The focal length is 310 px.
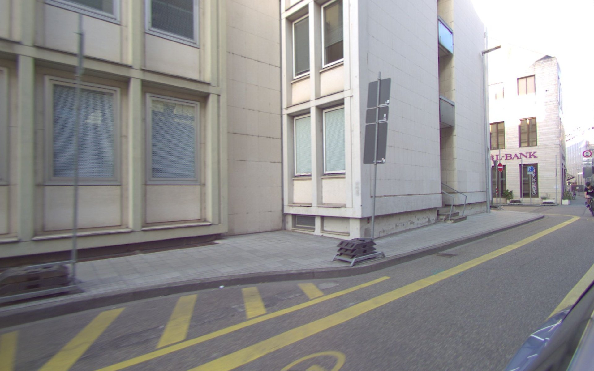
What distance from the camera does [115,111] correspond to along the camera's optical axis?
7.25m

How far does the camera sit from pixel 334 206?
8.93 metres

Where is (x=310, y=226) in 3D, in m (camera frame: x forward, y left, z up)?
(9.97, -0.56, -1.38)

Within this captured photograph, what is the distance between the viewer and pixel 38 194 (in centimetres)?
635

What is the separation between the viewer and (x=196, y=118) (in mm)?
8462

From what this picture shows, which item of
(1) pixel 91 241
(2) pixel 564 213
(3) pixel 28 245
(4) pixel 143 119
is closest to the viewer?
(3) pixel 28 245

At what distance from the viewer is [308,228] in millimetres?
9821

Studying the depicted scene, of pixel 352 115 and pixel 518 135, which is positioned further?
pixel 518 135

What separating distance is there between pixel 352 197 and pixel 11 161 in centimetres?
764

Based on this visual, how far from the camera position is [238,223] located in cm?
946

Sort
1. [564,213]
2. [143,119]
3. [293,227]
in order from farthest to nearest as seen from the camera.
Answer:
1. [564,213]
2. [293,227]
3. [143,119]

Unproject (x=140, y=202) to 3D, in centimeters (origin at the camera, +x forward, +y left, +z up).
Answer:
(729, 362, -48)

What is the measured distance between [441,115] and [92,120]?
1203 cm

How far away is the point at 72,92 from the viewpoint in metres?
6.82

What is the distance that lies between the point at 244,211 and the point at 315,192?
2.29m

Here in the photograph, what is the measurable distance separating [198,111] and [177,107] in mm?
537

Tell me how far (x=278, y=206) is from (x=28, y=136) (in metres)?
6.64

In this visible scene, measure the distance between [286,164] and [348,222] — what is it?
2.92 metres

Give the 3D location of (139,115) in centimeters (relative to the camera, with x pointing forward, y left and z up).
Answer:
(758, 379, 158)

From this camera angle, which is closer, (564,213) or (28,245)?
(28,245)

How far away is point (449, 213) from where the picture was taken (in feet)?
40.8

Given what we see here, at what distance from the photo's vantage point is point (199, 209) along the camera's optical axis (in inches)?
334

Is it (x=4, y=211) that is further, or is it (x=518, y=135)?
(x=518, y=135)
